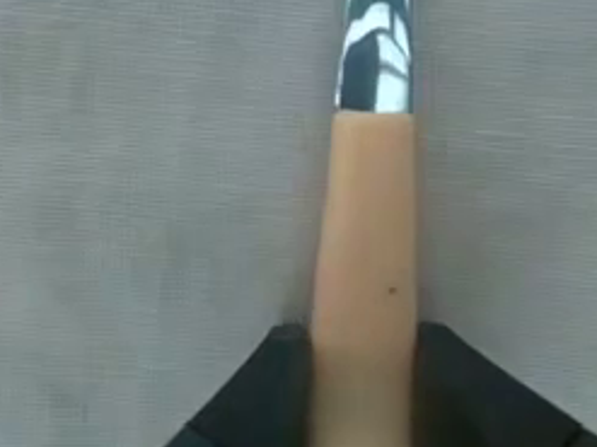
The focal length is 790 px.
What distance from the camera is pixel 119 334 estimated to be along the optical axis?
107mm

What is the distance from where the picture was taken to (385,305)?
0.325 ft

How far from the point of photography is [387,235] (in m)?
0.098

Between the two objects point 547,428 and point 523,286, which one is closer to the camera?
point 547,428

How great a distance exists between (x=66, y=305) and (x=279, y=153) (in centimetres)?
3.6

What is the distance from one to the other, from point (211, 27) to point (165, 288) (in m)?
0.035

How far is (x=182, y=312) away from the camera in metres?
0.106

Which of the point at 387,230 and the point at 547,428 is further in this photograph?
the point at 387,230

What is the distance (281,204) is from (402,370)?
2.7 cm

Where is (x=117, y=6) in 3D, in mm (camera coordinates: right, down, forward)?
(-23, -28, 100)

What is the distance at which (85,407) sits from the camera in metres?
0.108

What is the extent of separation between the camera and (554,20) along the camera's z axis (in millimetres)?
97

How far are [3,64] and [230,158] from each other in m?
0.032

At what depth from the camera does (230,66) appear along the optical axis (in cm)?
10.1

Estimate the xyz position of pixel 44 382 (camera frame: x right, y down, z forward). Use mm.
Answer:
(-35, 22, 108)

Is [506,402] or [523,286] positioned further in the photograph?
[523,286]

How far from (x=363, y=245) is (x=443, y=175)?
0.045 ft

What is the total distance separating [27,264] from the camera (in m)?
0.106

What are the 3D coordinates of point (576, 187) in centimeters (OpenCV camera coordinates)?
(3.5, -0.5, 10.0)

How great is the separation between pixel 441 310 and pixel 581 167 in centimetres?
2.5

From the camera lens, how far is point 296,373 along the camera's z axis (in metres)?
0.087
